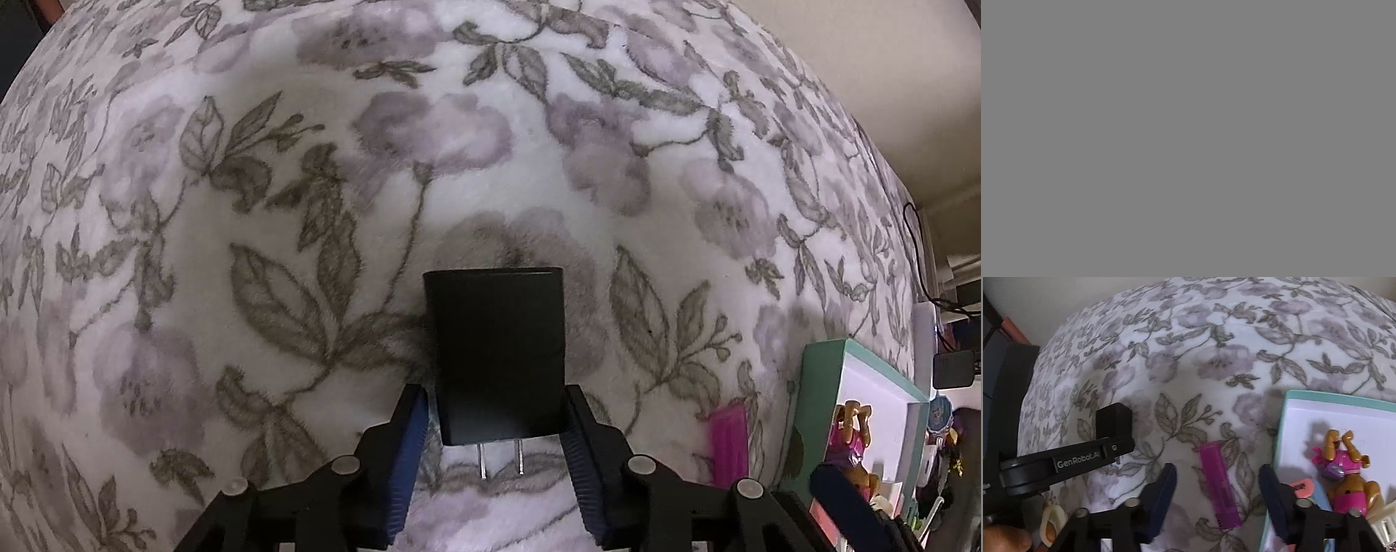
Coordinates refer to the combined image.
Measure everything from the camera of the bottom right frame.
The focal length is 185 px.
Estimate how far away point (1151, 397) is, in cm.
21.8
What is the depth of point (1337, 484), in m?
0.126
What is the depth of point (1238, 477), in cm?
16.2
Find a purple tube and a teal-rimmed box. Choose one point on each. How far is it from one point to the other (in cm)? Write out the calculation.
Purple tube: pixel (1220, 485), depth: about 15.4 cm
Teal-rimmed box: pixel (1362, 403), depth: about 13.8 cm
Offset in the image plane: about 15.7 cm
Depth offset = 15.4 - 13.8 = 1.6 cm
Distance = sqrt(offset in the image plane^2 + depth offset^2) = sqrt(15.7^2 + 1.6^2) = 15.8 cm
